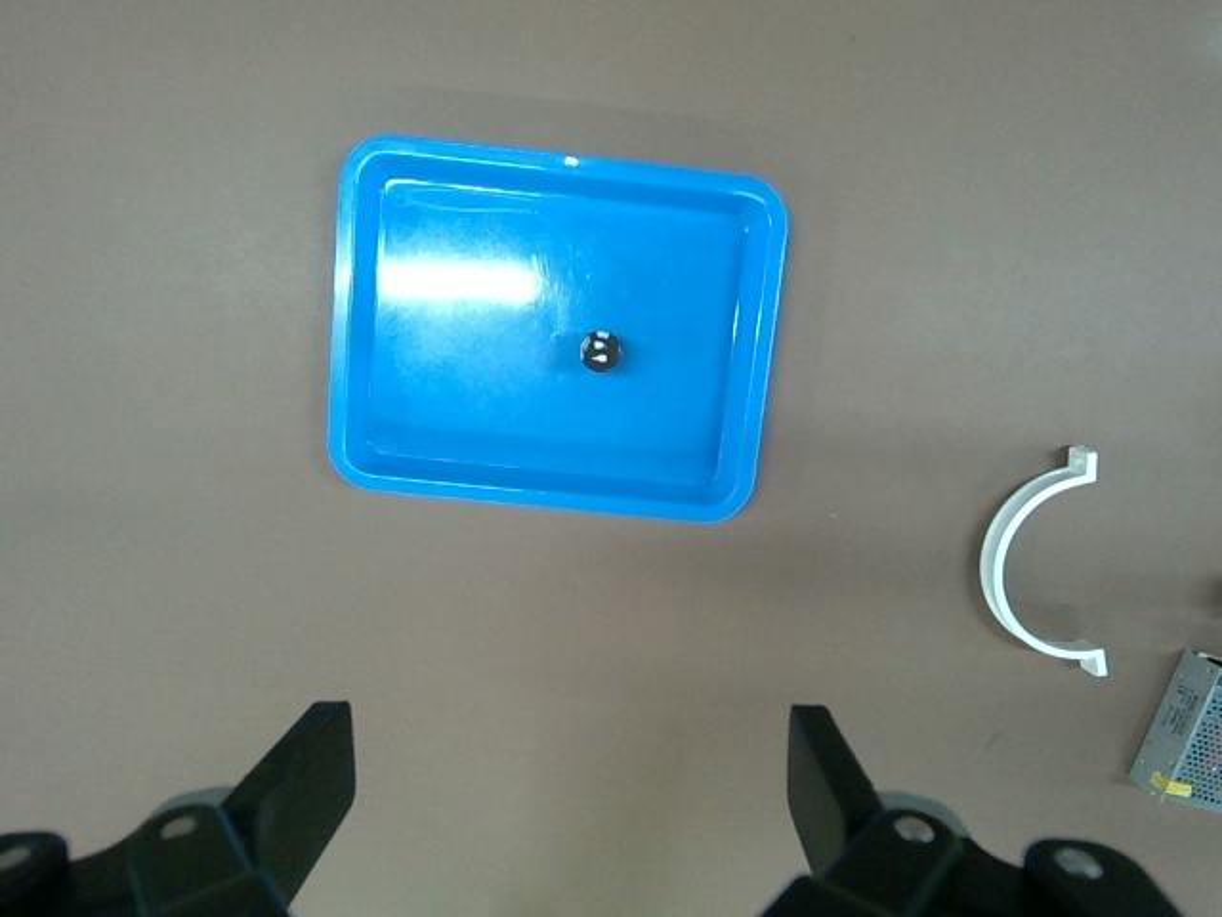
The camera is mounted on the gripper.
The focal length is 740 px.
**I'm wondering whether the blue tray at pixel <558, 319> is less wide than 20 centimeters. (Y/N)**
N

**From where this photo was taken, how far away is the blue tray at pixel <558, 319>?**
approximately 58.6 centimeters

